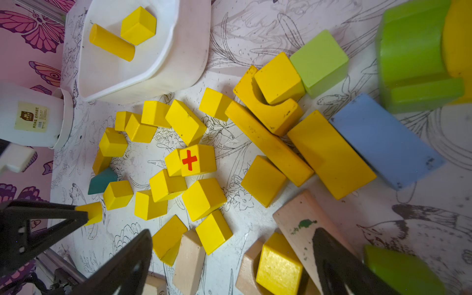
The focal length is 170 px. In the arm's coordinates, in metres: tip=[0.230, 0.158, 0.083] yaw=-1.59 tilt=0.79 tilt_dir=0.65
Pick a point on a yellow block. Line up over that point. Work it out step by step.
Yellow block: at (278, 271)
Spot straight below the gripper: (275, 210)
Offset right in the picture ~ 0.011 m
Offset up in the picture ~ -0.034 m
Picture right, in the arm's axes = (cos(yaw), sin(yaw)) = (cos(-1.59), sin(-1.59)) = (-0.019, -1.000)
Picture up, in the arm's axes = (-sin(yaw), cos(yaw)) = (1.000, -0.019)
Move = offset right * picture right + offset up * picture up = 0.011 * (-0.019, -1.000) + (-0.034) * (1.000, -0.019) = (-0.034, -0.010) m
New position = tip + move = (0.230, 0.158) + (-0.034, -0.010) = (0.196, 0.148) m
Distance to move = sqrt((-0.034)**2 + (-0.010)**2) = 0.035 m
Lined up to begin with (within 0.02 m)? 0.035 >= 0.02, so no
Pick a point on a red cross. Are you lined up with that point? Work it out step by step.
Red cross: at (187, 160)
Spot straight below the gripper: (275, 210)
Offset right in the picture ~ -0.086 m
Offset up in the picture ~ 0.045 m
Picture right, in the arm's axes = (cos(yaw), sin(yaw)) = (cos(-1.59), sin(-1.59)) = (-0.019, -1.000)
Picture up, in the arm's axes = (-sin(yaw), cos(yaw)) = (1.000, -0.019)
Move = offset right * picture right + offset up * picture up = -0.086 * (-0.019, -1.000) + 0.045 * (1.000, -0.019) = (0.047, 0.085) m
New position = tip + move = (0.230, 0.158) + (0.047, 0.085) = (0.277, 0.243) m
Distance to move = sqrt(0.047**2 + 0.085**2) = 0.097 m
Lined up (within 0.02 m)? 0.097 >= 0.02, so no
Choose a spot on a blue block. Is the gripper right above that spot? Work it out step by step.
Blue block: at (383, 140)
Spot straight below the gripper: (275, 210)
Offset right in the picture ~ 0.080 m
Offset up in the picture ~ 0.056 m
Picture right, in the arm's axes = (cos(yaw), sin(yaw)) = (cos(-1.59), sin(-1.59)) = (-0.019, -1.000)
Picture up, in the arm's axes = (-sin(yaw), cos(yaw)) = (1.000, -0.019)
Move = offset right * picture right + offset up * picture up = 0.080 * (-0.019, -1.000) + 0.056 * (1.000, -0.019) = (0.054, -0.081) m
New position = tip + move = (0.230, 0.158) + (0.054, -0.081) = (0.284, 0.077) m
Distance to move = sqrt(0.054**2 + (-0.081)**2) = 0.097 m
Lined up (within 0.02 m)? 0.097 >= 0.02, so no
